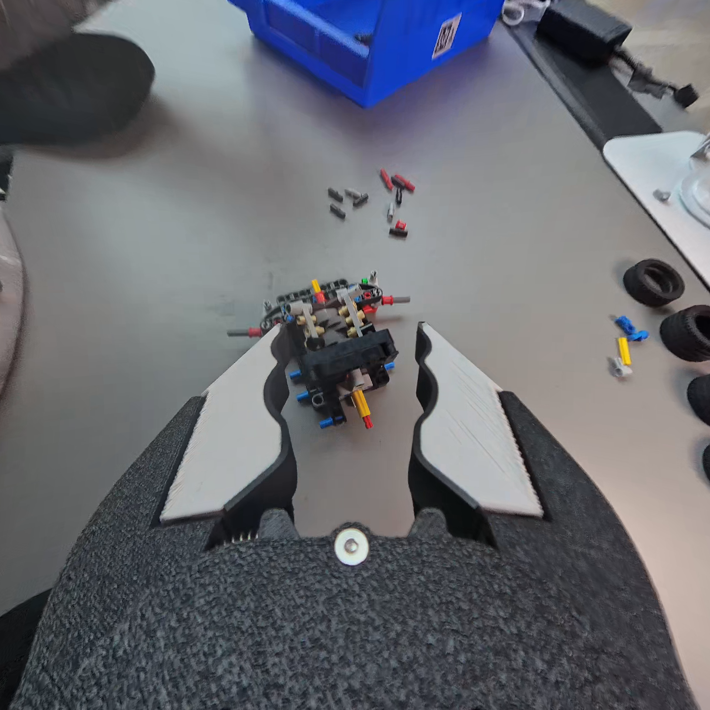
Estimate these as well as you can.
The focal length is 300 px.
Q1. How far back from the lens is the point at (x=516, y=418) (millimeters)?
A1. Roughly 83 mm.

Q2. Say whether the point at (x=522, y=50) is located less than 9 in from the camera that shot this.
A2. No.

